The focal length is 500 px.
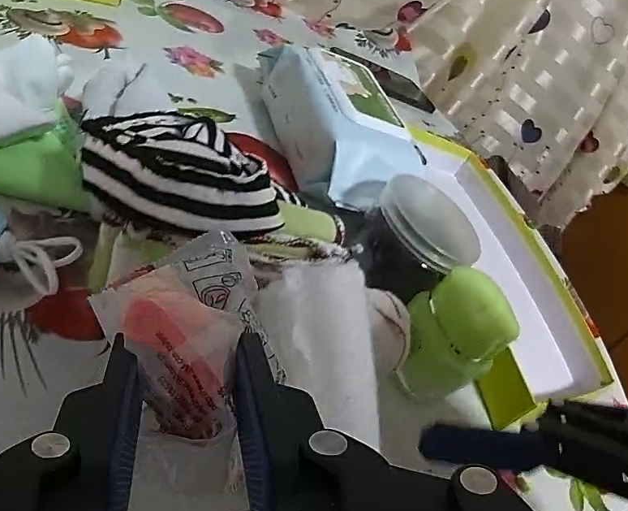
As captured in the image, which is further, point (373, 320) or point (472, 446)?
point (373, 320)

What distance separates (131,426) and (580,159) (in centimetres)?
113.4

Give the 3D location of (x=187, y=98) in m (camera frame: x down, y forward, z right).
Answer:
(-0.117, 0.350, -0.092)

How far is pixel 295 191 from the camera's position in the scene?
1.112 feet

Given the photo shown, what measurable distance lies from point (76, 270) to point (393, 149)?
21.8cm

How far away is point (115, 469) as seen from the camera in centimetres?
7.3

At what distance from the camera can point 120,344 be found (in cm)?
10.7

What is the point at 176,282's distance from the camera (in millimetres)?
127

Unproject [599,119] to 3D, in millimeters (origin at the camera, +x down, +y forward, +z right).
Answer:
(-268, 934, 642)

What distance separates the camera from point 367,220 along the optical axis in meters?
0.29

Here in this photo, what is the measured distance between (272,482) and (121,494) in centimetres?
2.5

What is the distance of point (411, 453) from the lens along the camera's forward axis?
241 millimetres

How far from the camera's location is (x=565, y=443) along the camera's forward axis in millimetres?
181

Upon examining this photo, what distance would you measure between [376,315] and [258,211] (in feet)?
0.24

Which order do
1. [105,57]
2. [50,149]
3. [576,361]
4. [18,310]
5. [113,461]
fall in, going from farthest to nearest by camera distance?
[576,361]
[105,57]
[50,149]
[18,310]
[113,461]

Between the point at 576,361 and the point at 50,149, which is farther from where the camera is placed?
the point at 576,361

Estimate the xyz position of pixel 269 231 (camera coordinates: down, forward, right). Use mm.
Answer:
(-10, 201, -18)

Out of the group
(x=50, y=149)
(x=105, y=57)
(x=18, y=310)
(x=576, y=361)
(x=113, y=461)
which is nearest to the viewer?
(x=113, y=461)

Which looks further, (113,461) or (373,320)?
(373,320)

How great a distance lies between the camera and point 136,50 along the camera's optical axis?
1.194 feet

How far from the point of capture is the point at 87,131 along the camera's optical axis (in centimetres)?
17.3

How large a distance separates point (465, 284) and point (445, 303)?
1.4cm

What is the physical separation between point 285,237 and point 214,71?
25.7 cm
